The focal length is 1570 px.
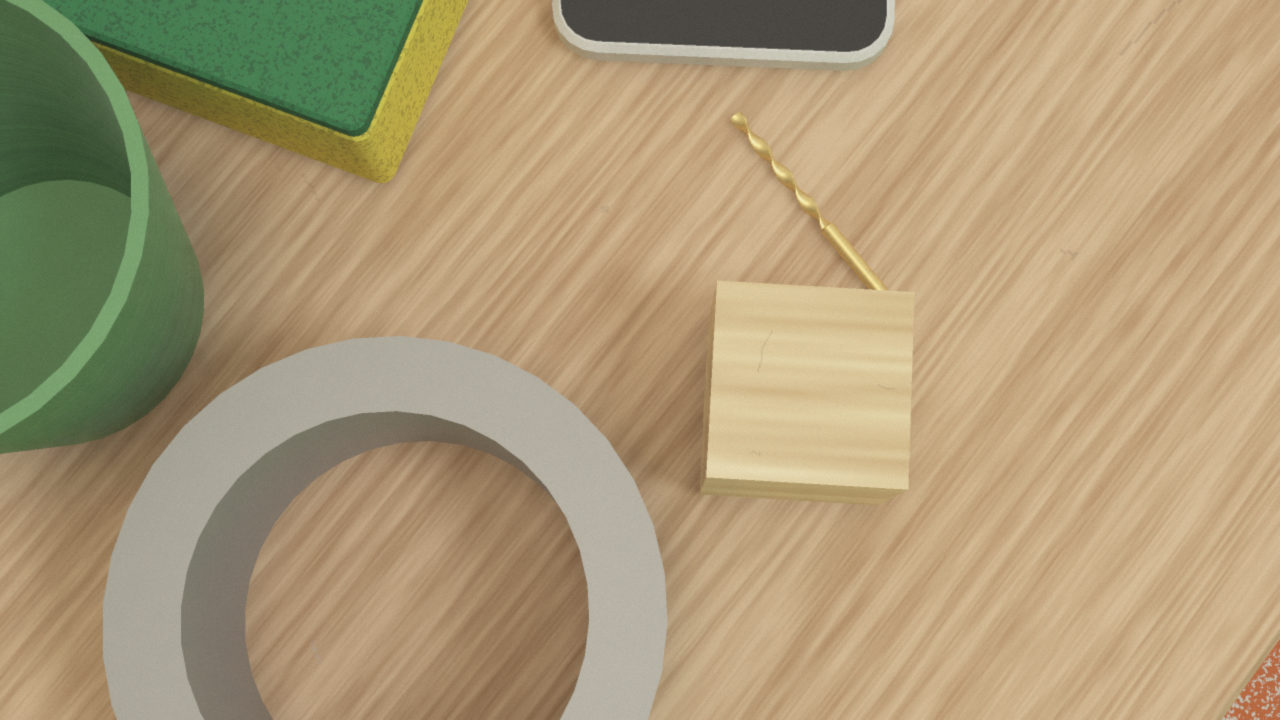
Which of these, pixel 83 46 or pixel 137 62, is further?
pixel 137 62

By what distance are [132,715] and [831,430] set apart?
142 mm

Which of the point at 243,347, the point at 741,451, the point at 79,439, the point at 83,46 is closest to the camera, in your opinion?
the point at 83,46

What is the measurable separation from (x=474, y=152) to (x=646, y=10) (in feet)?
0.165

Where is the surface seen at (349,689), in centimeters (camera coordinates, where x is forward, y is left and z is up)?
(33.6, 6.2, -7.1)

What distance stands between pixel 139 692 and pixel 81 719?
56 millimetres

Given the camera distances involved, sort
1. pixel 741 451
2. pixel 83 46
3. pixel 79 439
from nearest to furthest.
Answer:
pixel 83 46 < pixel 741 451 < pixel 79 439

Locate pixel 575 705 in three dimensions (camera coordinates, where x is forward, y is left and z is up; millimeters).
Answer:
(288, 12, -64)

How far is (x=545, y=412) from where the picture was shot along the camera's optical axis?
29.7 cm

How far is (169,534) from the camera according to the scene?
0.293m

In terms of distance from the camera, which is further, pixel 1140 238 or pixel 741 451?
pixel 1140 238

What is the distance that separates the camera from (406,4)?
0.319 metres

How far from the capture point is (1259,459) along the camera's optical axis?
34.4 centimetres

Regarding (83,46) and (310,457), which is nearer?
(83,46)

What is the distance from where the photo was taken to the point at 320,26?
318 millimetres

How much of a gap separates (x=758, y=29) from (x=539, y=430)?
0.113m

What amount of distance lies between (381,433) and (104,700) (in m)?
0.084

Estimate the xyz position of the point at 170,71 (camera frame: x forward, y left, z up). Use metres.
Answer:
(0.325, 0.097, 0.060)

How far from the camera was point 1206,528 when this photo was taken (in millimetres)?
341

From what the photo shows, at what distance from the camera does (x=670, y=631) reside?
0.338 m

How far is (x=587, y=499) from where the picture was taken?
0.295m

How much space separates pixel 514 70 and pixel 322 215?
55 millimetres

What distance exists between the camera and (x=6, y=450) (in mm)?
292
